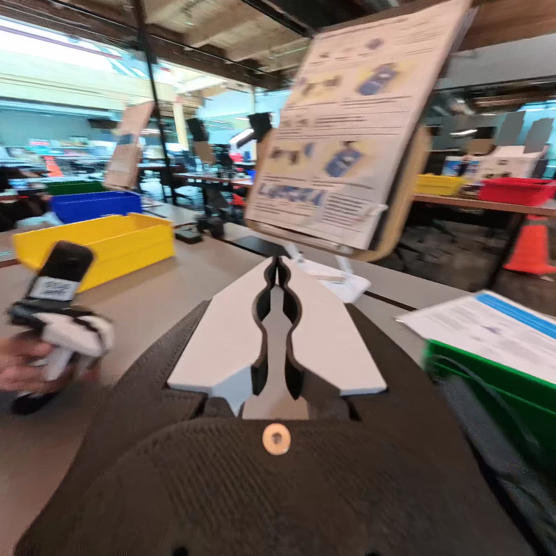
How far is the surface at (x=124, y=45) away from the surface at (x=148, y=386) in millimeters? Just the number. 7287
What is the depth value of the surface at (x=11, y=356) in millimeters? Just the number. 256
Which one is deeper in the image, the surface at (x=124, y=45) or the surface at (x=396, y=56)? surface at (x=124, y=45)
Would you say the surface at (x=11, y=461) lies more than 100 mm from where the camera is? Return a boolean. true
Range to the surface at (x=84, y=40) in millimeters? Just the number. 4444
